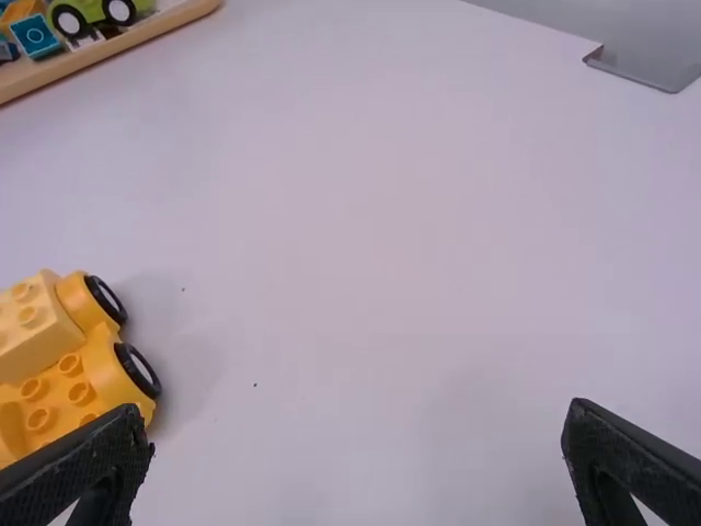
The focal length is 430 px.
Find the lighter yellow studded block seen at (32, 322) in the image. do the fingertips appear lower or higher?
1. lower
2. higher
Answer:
1
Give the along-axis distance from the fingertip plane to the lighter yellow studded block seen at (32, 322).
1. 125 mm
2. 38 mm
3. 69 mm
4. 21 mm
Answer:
3
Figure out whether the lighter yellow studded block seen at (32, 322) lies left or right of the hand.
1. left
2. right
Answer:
1
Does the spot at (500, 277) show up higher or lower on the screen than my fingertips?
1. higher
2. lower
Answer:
1
